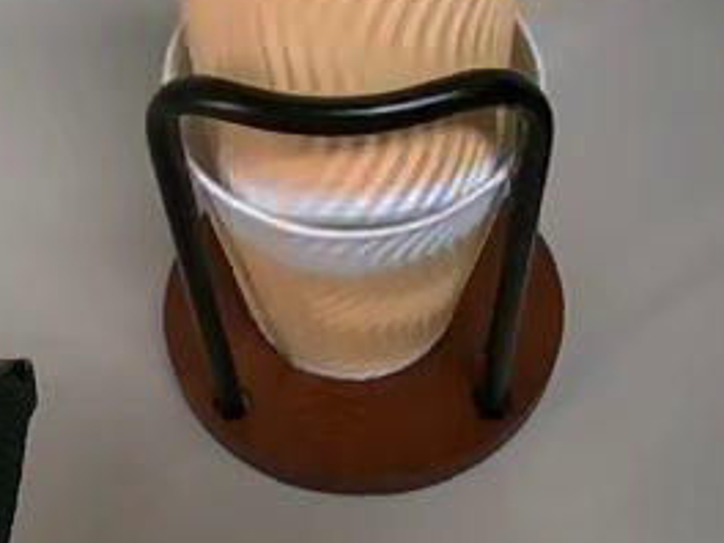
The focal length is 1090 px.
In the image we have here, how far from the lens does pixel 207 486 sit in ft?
0.88

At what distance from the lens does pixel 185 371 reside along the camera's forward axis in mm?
277

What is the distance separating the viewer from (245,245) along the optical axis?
0.22 metres

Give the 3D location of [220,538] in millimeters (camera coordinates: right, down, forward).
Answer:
(-35, 65, 260)

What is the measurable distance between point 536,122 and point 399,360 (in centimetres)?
9.3

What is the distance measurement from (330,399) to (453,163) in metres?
0.09

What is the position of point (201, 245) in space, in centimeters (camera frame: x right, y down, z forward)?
(-3.2, -0.5, 21.1)

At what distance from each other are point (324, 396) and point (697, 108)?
0.15 meters

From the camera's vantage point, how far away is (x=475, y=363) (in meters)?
0.28

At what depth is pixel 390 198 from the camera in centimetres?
19.7

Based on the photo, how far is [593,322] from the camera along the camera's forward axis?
29.4 cm

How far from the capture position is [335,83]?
181mm

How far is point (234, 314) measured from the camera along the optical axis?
0.28 meters

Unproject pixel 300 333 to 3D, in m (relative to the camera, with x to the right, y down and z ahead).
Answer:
(-0.014, 0.014, 0.246)

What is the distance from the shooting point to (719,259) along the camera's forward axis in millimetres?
305

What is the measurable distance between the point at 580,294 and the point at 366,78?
0.14 metres
